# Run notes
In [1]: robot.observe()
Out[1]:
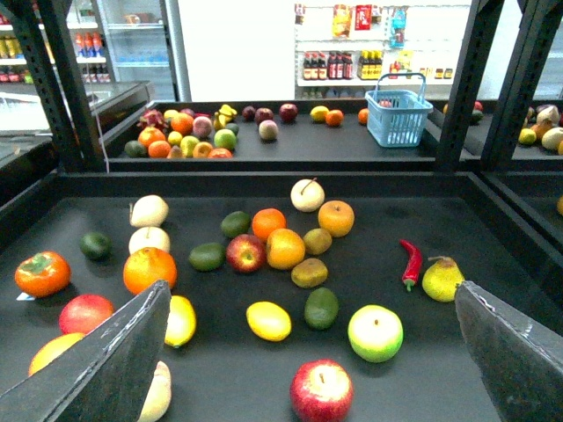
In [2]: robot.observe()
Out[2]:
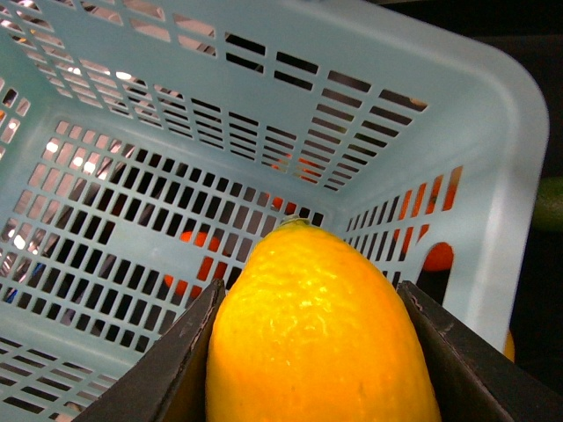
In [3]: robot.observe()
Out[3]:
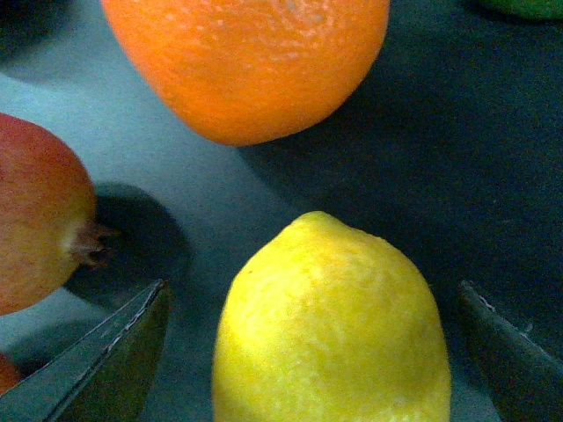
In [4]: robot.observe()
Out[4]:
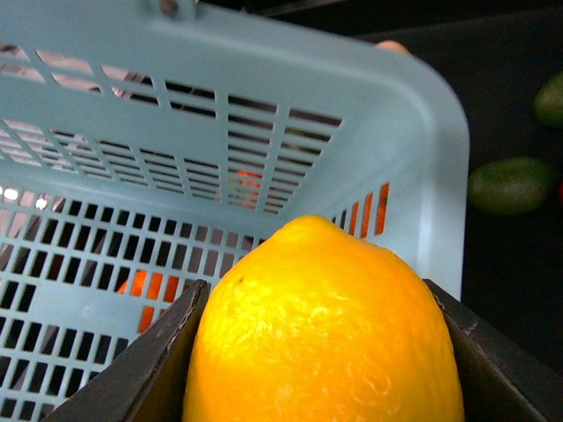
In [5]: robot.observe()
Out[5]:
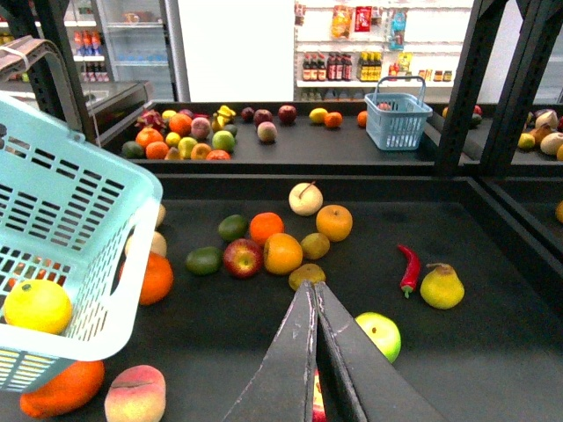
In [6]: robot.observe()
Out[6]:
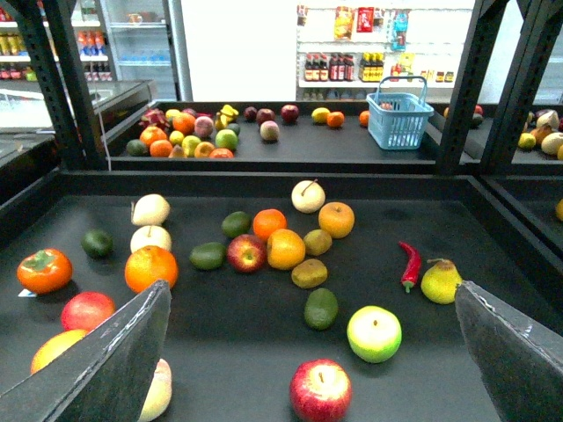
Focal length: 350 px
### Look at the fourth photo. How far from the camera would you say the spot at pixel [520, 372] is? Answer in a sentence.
I'd estimate 2.5 in.

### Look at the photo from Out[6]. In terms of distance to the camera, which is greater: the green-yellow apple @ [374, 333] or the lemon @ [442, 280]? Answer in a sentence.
It would be the lemon.

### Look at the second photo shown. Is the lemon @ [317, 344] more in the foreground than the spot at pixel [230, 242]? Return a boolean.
true

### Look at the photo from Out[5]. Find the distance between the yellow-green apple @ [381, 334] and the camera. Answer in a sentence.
I'd estimate 20.5 in.

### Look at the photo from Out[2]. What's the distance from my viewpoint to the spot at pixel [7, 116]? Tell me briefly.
Maybe 11.5 in.

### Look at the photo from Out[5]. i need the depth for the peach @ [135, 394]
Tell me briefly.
17.2 in, roughly.

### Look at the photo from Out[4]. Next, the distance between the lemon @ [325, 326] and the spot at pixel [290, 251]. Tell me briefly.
approx 0.8 in

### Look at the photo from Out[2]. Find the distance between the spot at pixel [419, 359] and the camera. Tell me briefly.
Depth: 2.9 in.

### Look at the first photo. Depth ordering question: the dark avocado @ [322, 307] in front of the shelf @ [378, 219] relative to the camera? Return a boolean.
true

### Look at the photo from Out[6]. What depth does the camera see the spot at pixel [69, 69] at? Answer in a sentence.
Its depth is about 35.9 in.

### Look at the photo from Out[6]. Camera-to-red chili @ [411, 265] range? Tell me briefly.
28.2 in, roughly.

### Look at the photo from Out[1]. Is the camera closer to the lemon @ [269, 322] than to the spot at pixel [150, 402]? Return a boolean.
false

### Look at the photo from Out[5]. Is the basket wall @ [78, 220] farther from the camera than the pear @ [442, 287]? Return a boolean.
false

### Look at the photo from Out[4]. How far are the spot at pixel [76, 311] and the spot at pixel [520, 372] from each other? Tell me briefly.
Straight line: 11.8 in.

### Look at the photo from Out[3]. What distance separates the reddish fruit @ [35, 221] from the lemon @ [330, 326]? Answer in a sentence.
It's about 3.6 in.

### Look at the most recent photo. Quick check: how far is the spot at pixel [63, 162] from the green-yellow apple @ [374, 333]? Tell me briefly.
Looks like 38.2 in.

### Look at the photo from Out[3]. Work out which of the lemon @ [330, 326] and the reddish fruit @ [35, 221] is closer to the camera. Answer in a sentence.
Pretty sure it's the lemon.

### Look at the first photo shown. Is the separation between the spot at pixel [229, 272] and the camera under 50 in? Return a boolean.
true

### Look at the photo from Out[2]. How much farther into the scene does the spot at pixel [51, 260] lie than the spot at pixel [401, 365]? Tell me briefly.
Roughly 9.4 in.

